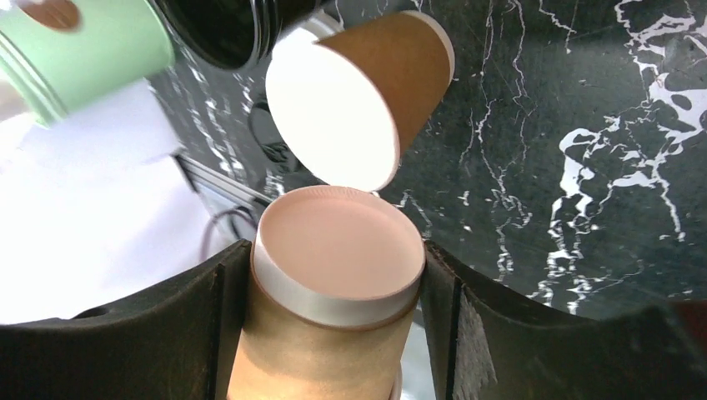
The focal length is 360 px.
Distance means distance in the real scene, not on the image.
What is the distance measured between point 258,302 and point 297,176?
1.082 ft

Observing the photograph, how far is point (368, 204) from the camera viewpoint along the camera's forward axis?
14.9 cm

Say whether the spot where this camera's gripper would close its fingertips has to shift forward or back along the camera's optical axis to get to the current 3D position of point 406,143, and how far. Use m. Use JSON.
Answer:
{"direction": "forward", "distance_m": 0.035}

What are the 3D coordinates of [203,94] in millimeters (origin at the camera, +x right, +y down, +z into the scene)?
(-190, -138, 455)

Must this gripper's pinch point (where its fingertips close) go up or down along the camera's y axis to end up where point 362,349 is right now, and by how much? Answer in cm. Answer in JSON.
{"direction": "down", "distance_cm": 3.0}

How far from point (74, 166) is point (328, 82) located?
544 millimetres

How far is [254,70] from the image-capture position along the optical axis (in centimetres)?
35.9

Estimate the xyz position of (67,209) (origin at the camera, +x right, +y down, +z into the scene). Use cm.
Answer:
(-44.0, 0.9, 54.8)

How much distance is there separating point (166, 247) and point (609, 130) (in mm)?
743

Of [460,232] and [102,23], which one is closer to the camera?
[460,232]

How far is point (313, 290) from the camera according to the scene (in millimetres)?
109

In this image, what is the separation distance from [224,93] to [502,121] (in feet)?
1.054

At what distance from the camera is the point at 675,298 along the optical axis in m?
0.237

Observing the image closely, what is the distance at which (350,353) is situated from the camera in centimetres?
11.8

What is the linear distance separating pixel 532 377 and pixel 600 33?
18.2 cm

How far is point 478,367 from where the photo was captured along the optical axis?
0.077 meters

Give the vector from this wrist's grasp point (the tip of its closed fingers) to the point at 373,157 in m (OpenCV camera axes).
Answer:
(0.018, -0.041, 0.036)

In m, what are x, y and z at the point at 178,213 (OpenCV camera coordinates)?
(-0.347, 0.020, 0.712)

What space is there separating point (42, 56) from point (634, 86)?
0.469 m

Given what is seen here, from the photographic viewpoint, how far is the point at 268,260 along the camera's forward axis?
117mm

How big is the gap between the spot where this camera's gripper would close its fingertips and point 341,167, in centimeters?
6.9

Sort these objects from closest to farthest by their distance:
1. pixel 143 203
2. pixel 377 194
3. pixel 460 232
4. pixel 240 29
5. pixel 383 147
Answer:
pixel 383 147 < pixel 240 29 < pixel 460 232 < pixel 377 194 < pixel 143 203

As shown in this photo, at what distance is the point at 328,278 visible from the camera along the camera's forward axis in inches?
4.48

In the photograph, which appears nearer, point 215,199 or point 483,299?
point 483,299

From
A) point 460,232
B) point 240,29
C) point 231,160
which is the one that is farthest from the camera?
point 231,160

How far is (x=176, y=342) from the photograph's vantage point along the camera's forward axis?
7.8 cm

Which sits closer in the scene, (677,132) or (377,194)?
(677,132)
